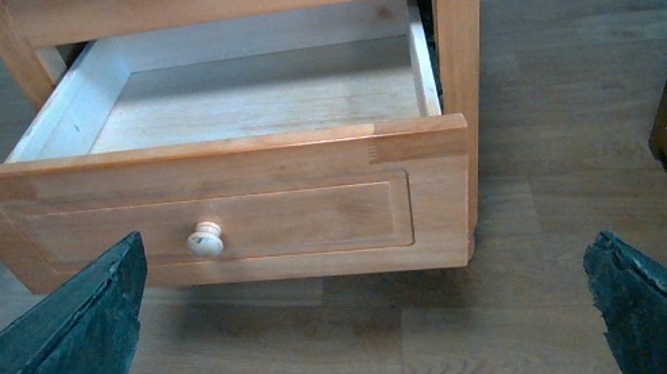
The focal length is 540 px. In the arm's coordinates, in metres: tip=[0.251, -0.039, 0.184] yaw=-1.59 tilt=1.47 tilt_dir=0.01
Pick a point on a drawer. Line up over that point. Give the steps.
Drawer: pixel (218, 200)
Spot straight below the gripper: below the image
Gap right in the image ≈ -0.111 m
Gap up in the image ≈ 0.201 m
Image right, in the arm's axes = (cos(yaw), sin(yaw)) = (cos(-1.59), sin(-1.59)) = (-0.019, -1.000)
Image up, in the arm's axes = (-sin(yaw), cos(yaw)) = (1.000, -0.019)
Move = gap right · image right + gap up · image up = -0.111 · (-0.019, -1.000) + 0.201 · (1.000, -0.019) = (0.203, 0.107) m
Goal = tip + move = (0.251, -0.039) + (0.203, 0.107) = (0.454, 0.068) m
Length of the move = √(0.203² + 0.107²) = 0.229 m
Lined up to begin with (within 0.02 m)? 0.229 ≥ 0.02, so no
